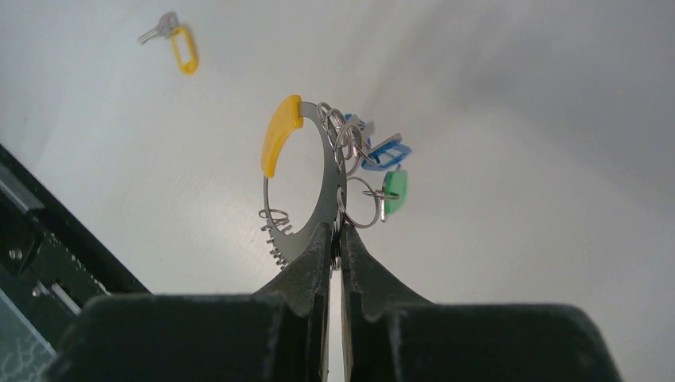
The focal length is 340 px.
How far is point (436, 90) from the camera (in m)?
0.286
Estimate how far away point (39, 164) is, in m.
0.423
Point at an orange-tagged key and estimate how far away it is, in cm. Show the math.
Position in the image: (181, 37)
Edges: (178, 26), (190, 74)
Size in pixels = √((190 − 178)² + (74 − 26)²) = 49 px
Real size ≈ 5.2 cm
Depth = focal length × real size ÷ size in pixels = 340 × 5.2 ÷ 49 = 36.1 cm
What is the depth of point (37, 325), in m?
0.430
